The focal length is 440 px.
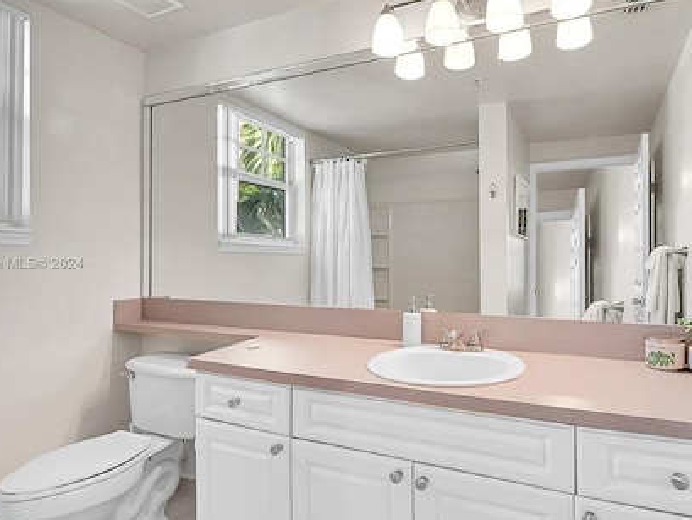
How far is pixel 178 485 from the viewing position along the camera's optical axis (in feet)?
7.57

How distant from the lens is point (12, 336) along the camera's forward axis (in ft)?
6.79

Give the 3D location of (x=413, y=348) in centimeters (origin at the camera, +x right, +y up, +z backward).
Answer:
(26, -32, -158)

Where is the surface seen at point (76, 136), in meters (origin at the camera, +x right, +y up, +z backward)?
(-1.23, 0.58, -2.29)

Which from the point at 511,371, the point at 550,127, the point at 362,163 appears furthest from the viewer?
the point at 362,163

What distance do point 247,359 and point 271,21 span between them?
5.14 feet

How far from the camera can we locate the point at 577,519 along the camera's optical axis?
893 millimetres

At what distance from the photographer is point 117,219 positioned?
245cm

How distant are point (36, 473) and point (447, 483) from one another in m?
1.48

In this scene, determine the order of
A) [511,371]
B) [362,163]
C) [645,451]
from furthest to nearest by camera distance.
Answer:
[362,163] > [511,371] > [645,451]

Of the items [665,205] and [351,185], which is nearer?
[665,205]

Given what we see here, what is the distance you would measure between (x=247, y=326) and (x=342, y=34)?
140 cm

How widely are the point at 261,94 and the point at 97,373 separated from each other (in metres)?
1.59

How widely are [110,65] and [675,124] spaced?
2541mm

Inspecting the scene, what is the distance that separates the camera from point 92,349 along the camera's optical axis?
2.36 metres

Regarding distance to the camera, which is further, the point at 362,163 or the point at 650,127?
the point at 362,163

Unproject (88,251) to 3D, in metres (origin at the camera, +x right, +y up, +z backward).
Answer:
(-1.20, 0.04, -2.33)

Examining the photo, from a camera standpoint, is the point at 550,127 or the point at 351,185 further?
the point at 351,185

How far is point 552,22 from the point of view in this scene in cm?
145

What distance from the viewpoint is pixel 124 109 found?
97.7 inches

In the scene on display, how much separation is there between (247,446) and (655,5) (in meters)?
1.88

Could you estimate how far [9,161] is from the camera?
2.08 metres

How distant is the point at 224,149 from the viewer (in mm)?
2363
